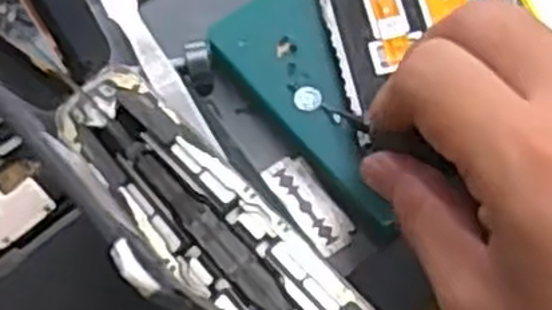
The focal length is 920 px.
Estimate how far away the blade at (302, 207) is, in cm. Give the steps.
Endpoints: (275, 161), (344, 249)
True size ≈ 4.2 cm
Size in pixels = √((344 − 275)² + (249 − 161)²) = 112 px
Depth = focal length × true size / size in pixels = 920 × 4.2 / 112 = 34.5 cm
